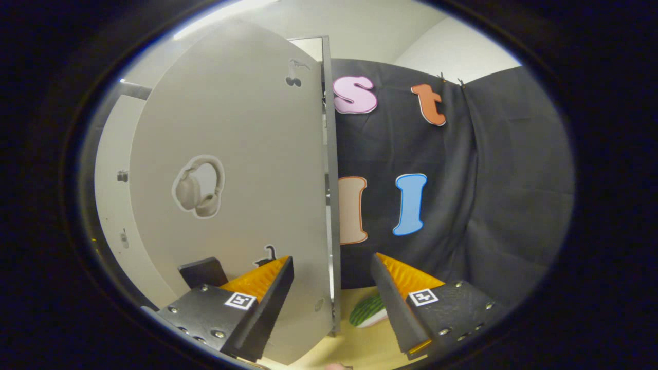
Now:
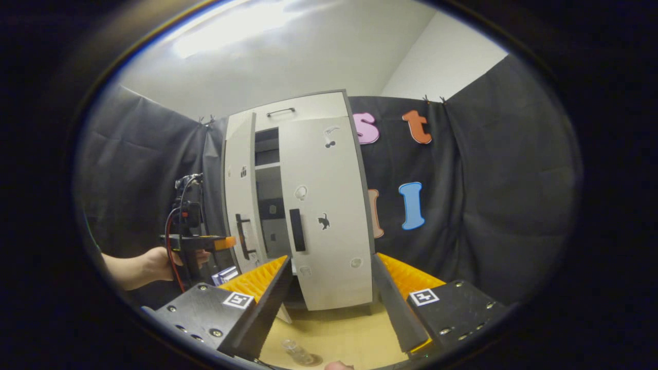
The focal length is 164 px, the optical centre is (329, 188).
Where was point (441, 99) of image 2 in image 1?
[459, 82]
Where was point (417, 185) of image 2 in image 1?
[421, 178]
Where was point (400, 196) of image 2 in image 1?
[397, 190]
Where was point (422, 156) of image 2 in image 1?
[431, 142]
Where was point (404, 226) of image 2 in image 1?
[395, 230]
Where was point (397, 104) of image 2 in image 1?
[405, 73]
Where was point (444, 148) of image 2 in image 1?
[460, 136]
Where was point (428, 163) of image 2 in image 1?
[438, 151]
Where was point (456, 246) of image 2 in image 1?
[452, 257]
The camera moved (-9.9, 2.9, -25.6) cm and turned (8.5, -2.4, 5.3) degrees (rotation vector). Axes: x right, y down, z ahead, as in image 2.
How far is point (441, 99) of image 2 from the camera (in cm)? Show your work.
Match in image 1: (459, 82)
Lens distortion: too large to triangulate
Estimated depth: about 102.5 cm
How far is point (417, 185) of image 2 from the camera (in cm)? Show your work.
Match in image 1: (421, 178)
Lens distortion: too large to triangulate
Estimated depth: about 89.9 cm
